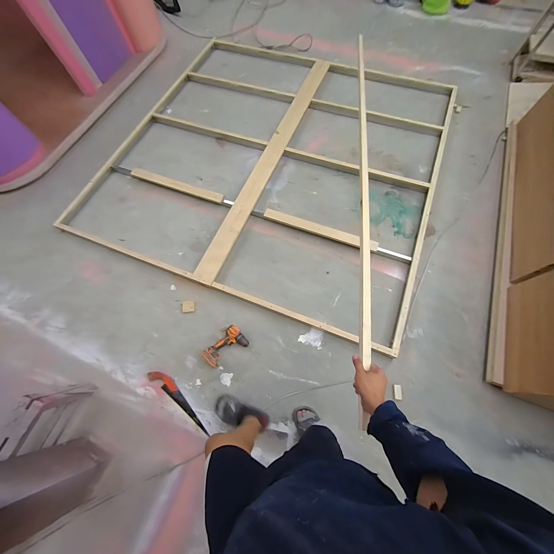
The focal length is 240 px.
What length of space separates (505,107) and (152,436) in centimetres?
322.6

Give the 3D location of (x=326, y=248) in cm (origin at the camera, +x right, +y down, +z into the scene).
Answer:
(31.5, -17.9, 155.7)

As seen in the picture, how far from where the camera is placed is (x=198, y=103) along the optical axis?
78.88 inches

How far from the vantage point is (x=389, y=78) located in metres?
1.85

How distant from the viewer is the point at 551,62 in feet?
5.47

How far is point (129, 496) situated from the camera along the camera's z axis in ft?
3.56

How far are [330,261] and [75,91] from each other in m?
2.31

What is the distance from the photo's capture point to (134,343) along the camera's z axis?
1.39 metres

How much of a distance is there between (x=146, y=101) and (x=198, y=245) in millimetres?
1470

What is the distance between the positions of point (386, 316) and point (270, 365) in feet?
2.33

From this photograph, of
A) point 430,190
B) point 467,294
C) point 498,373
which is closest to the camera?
point 498,373

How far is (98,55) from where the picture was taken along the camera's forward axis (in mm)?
1823

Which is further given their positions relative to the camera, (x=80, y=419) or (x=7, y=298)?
(x=7, y=298)

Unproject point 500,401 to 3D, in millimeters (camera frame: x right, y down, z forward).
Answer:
(1068, 594, 1165)

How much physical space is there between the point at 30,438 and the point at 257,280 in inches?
49.30

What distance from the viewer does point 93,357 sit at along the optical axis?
1.34m

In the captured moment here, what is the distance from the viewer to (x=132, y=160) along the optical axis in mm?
1789

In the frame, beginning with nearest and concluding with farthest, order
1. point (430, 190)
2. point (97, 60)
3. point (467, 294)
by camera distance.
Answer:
point (467, 294) → point (430, 190) → point (97, 60)

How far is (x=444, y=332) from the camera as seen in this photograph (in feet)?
4.38

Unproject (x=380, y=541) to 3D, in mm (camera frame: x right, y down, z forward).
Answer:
(96, 246, 226)

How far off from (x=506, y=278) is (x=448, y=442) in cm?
91.7

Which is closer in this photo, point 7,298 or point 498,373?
point 498,373
